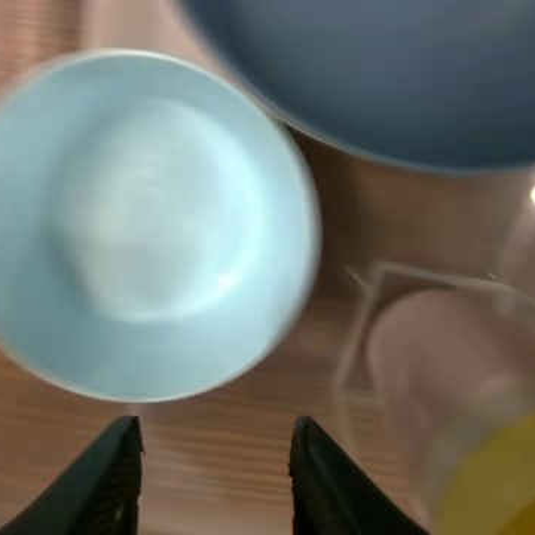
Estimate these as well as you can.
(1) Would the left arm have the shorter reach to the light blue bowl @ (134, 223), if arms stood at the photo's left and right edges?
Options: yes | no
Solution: yes
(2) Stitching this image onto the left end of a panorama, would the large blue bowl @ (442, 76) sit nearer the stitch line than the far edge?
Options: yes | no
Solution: yes
